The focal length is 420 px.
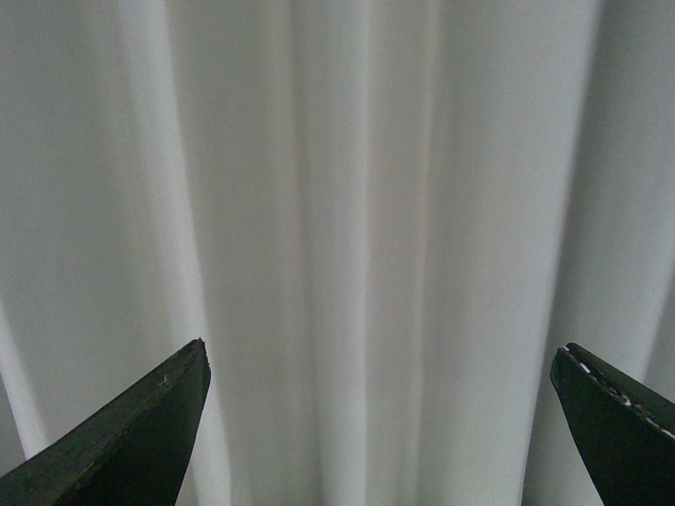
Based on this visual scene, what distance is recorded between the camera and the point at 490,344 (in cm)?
41.9

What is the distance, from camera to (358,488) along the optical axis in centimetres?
45.7

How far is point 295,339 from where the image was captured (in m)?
0.434

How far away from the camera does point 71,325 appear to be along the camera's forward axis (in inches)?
14.71

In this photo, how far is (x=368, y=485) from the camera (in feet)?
1.484

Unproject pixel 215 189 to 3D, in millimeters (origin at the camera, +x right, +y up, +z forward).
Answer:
(-106, 60, 363)

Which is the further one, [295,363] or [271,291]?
[295,363]

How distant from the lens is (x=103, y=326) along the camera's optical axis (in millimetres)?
396

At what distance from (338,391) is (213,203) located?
0.223m

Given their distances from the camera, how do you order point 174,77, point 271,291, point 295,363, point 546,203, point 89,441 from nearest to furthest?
point 89,441 < point 174,77 < point 546,203 < point 271,291 < point 295,363

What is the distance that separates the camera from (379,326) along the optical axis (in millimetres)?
399

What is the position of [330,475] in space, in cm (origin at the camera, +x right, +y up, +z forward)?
(-0.8, -24.7, 47.3)

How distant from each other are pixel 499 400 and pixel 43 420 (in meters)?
0.438

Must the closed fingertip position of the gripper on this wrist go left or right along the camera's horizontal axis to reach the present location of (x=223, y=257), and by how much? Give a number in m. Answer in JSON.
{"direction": "left", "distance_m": 0.111}

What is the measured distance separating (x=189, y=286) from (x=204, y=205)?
7.2 centimetres

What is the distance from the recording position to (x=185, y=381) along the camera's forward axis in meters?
0.087

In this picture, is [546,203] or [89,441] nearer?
[89,441]

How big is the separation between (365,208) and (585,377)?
0.294 m

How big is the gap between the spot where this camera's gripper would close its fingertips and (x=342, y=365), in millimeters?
328

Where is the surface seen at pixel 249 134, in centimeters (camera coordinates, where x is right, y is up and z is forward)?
(-7.5, 10.6, 35.8)

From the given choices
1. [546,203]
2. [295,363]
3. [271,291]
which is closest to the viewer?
[546,203]

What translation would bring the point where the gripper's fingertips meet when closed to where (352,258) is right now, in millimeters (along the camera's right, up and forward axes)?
(5, 22, 273)

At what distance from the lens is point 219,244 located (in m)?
0.373

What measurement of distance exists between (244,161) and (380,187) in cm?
12.0

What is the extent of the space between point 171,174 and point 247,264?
10.2 centimetres

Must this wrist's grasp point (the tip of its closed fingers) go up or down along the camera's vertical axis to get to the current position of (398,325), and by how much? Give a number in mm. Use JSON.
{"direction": "down", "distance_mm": 44}
